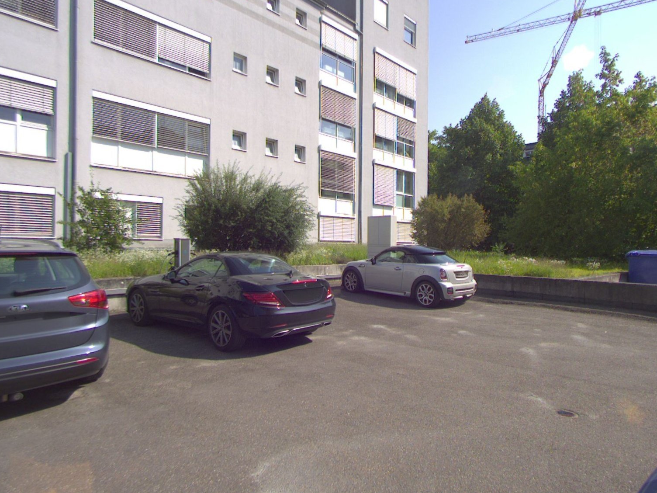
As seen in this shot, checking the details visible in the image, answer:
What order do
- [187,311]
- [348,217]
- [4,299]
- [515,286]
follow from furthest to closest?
[348,217] → [515,286] → [187,311] → [4,299]

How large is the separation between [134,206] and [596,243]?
1752 centimetres

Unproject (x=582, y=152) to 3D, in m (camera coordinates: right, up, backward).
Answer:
(10.81, 3.83, -18.25)

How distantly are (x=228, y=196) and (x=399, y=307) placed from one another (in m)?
5.82

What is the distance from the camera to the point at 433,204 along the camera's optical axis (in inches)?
875

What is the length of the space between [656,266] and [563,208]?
6683mm

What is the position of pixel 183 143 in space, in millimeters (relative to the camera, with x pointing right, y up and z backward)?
(-5311, 3631, -15900)

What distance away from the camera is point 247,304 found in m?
5.69

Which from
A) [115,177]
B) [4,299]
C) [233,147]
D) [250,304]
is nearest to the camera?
[4,299]

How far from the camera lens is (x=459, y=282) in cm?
1003

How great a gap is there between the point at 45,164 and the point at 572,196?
1890 cm

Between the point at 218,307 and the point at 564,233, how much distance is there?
16983 millimetres

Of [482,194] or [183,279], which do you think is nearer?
[183,279]

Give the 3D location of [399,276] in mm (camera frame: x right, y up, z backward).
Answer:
(1763, -695, -10674)

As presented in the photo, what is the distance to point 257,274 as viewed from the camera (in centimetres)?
599

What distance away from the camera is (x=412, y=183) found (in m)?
27.6

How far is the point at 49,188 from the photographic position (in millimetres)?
12786

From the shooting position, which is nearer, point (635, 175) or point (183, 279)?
point (183, 279)

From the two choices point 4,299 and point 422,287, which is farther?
point 422,287

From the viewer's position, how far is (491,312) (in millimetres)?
9181

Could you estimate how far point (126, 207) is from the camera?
12.3m

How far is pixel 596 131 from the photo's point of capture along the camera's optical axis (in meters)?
16.9

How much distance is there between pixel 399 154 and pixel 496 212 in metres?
12.6
